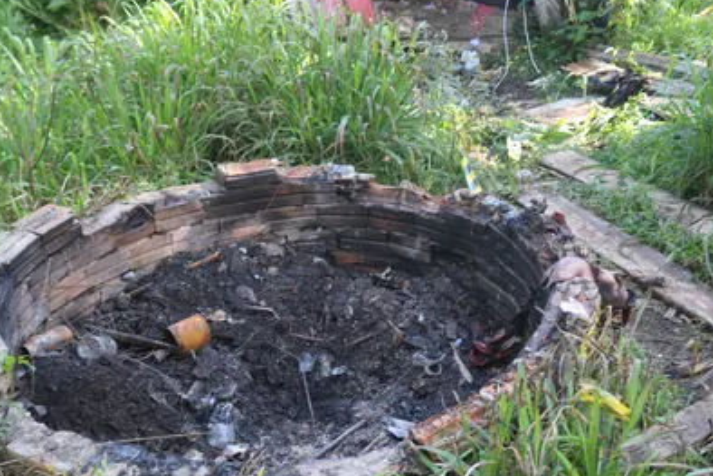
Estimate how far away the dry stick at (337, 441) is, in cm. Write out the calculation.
Endpoints: (313, 458), (367, 418)
True size ≈ 17.9 cm
Size in pixels = √((367 − 313)² + (458 − 418)²) = 67 px
Focal length ≈ 950 px
Distance from the camera = focal length × true size ÷ size in pixels = 950 × 17.9 ÷ 67 = 253.8 cm
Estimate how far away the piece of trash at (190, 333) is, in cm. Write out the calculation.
Endpoints: (175, 342), (210, 325)
True size ≈ 12.7 cm
Size in pixels = √((210 − 175)² + (342 − 325)²) = 39 px
Distance from the camera = focal length × true size ÷ size in pixels = 950 × 12.7 ÷ 39 = 309.4 cm
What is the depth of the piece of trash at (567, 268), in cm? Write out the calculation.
Endpoints: (546, 276), (594, 273)
True size ≈ 14.4 cm
Size in pixels = √((594 − 546)² + (276 − 273)²) = 48 px
Distance from the camera = focal length × true size ÷ size in pixels = 950 × 14.4 ÷ 48 = 285.0 cm
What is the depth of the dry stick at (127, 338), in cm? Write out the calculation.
Endpoints: (89, 329), (178, 349)
True size ≈ 29.6 cm
Size in pixels = √((178 − 89)² + (349 − 329)²) = 91 px
Distance from the camera = focal length × true size ÷ size in pixels = 950 × 29.6 ÷ 91 = 309.0 cm
